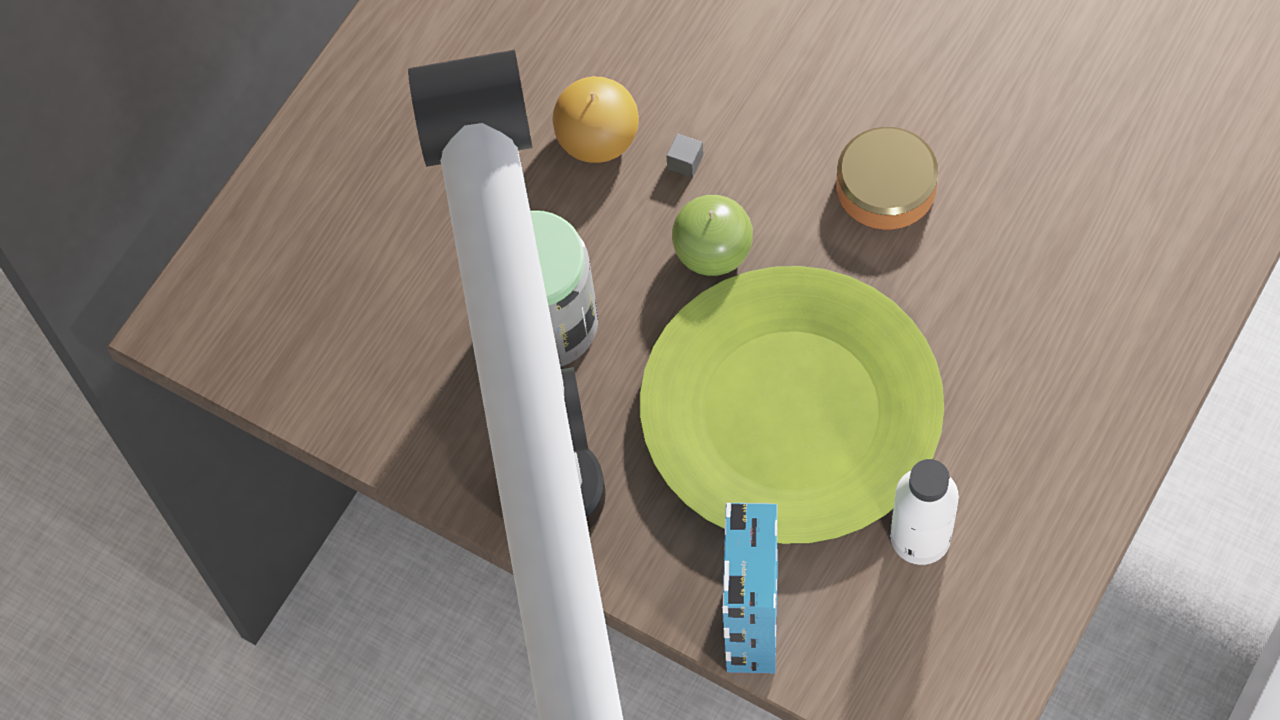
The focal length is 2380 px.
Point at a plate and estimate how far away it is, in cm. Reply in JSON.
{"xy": [791, 400], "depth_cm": 194.8}
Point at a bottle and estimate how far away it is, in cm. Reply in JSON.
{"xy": [924, 513], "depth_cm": 180.0}
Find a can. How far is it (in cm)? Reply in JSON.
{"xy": [887, 178], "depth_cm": 199.5}
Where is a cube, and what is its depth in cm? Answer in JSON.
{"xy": [684, 155], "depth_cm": 202.8}
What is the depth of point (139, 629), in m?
2.802
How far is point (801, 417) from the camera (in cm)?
194.1
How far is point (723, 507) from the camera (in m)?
1.899
